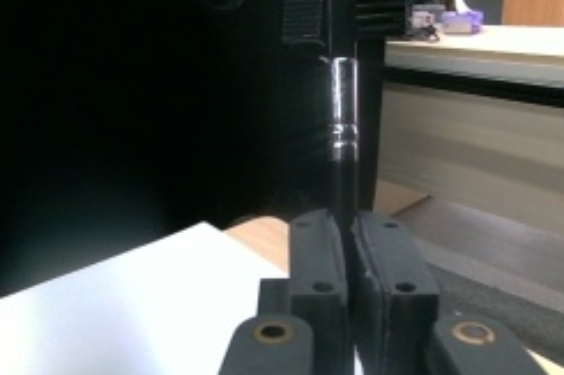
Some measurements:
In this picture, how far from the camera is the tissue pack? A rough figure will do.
1707 millimetres
